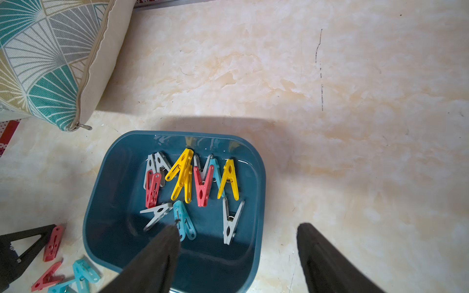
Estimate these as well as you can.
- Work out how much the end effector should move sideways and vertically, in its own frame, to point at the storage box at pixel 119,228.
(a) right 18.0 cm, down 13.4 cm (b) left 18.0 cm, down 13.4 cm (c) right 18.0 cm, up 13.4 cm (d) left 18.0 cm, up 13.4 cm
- (b) left 18.0 cm, down 13.4 cm
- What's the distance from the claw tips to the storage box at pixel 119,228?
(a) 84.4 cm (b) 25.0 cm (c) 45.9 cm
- (b) 25.0 cm
